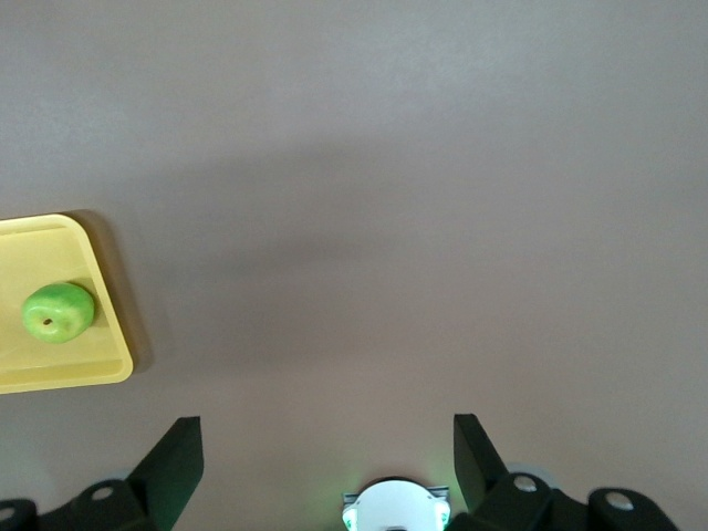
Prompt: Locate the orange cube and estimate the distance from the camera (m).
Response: This photo doesn't show any orange cube.

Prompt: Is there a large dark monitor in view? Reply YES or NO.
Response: NO

